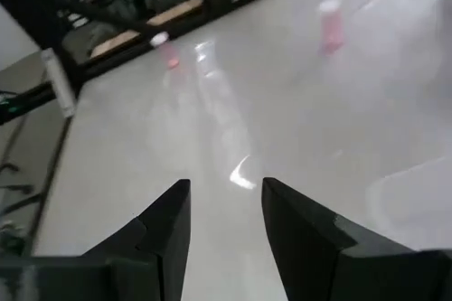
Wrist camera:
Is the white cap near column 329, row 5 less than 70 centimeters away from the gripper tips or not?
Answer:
Yep
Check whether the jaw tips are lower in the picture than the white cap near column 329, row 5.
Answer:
Yep
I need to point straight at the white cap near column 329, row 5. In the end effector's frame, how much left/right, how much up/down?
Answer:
Right: 15.1 centimeters; up: 9.0 centimeters
